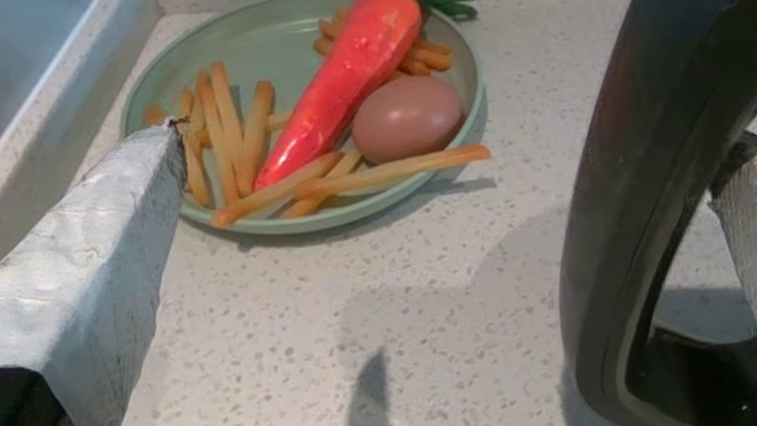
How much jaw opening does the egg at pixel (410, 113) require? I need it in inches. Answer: 1.6
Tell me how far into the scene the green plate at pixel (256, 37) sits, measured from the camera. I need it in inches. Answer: 17.3
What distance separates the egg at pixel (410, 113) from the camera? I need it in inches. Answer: 13.2
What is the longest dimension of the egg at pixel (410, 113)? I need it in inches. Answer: 2.2
